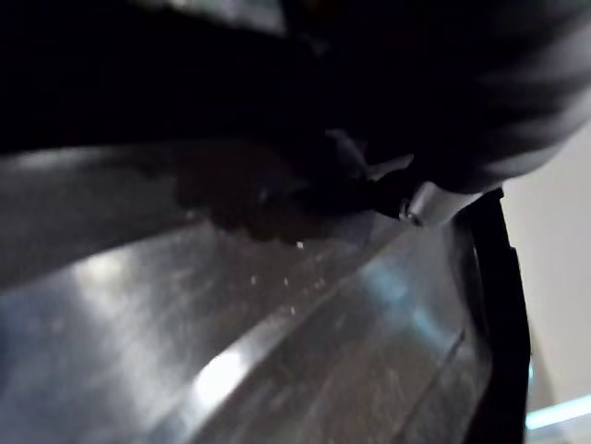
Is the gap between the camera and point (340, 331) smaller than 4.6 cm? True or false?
false
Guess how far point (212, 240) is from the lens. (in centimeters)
6.3
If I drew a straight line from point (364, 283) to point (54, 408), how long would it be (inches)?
3.2
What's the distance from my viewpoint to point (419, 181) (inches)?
2.6
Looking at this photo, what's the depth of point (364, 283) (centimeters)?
9.9
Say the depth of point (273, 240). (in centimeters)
7.3
